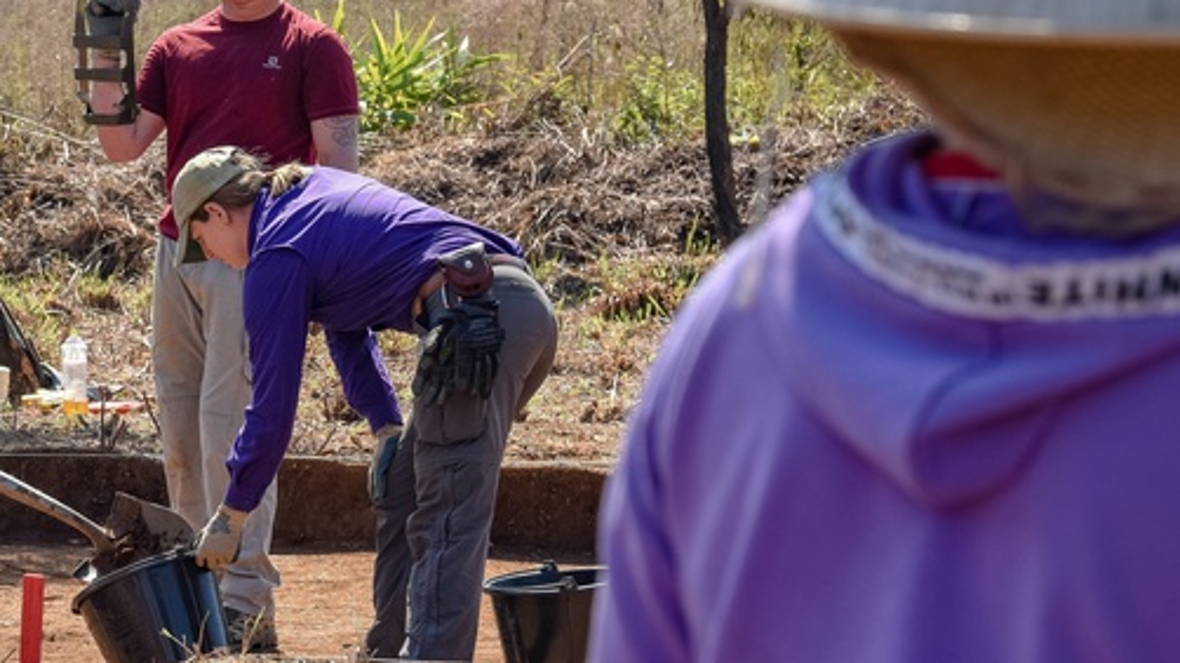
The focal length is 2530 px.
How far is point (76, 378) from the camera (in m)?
11.305
